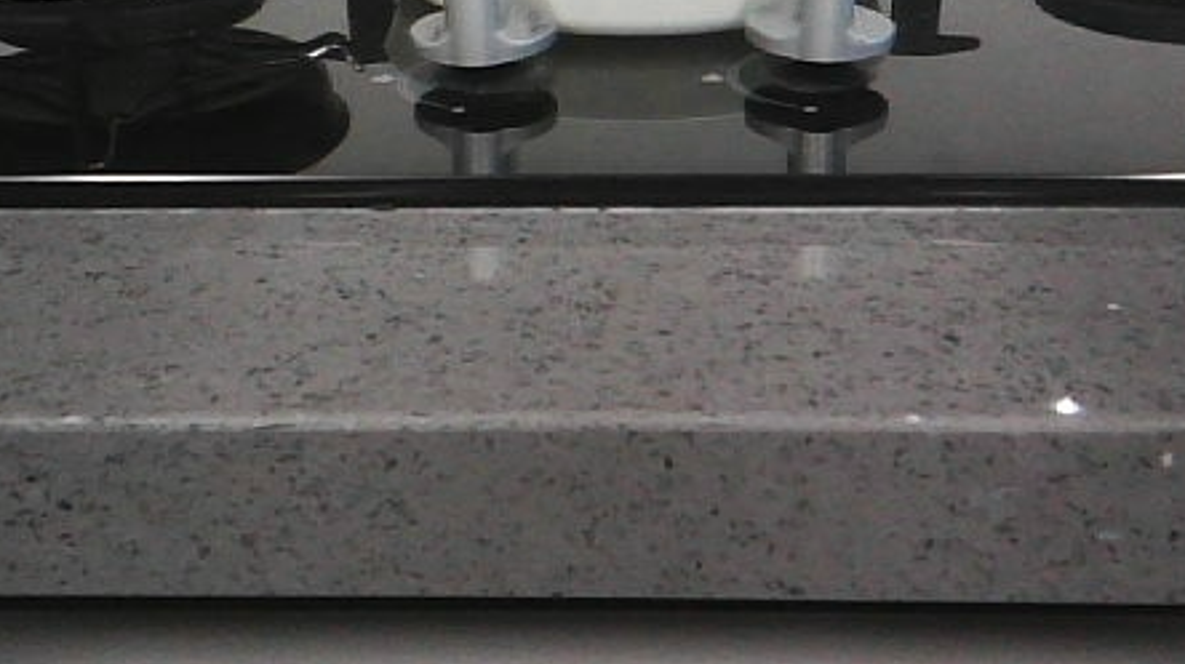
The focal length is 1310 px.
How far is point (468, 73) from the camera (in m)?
0.36
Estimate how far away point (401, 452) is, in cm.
23.5
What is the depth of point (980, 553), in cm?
24.2
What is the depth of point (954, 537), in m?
0.24
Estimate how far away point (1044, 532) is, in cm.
24.0
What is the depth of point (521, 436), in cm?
23.4
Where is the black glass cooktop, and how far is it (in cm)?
(575, 28), 39.7 cm
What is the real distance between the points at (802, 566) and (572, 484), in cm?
4.6
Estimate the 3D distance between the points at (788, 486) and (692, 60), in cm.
18.9
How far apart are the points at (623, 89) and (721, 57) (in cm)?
3.2
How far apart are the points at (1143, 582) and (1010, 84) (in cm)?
62.6
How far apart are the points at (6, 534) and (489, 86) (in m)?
0.17
